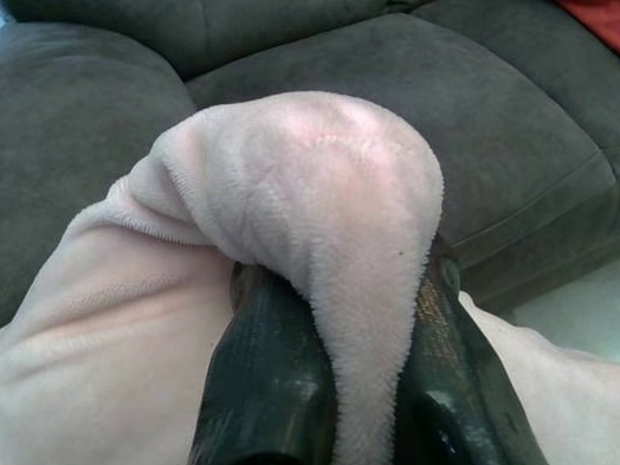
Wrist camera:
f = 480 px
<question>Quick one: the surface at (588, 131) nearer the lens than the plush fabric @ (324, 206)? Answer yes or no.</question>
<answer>no</answer>
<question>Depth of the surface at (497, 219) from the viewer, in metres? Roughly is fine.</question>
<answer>The camera is 0.58 metres from the surface at (497, 219).</answer>
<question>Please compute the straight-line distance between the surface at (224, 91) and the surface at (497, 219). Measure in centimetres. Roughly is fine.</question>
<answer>Roughly 46 centimetres in a straight line.</answer>
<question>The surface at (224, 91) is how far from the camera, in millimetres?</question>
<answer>About 763 millimetres from the camera.</answer>
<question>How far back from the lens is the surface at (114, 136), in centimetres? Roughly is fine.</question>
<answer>48 centimetres, roughly.</answer>
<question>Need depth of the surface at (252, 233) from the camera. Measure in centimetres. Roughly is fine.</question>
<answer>7 centimetres.</answer>
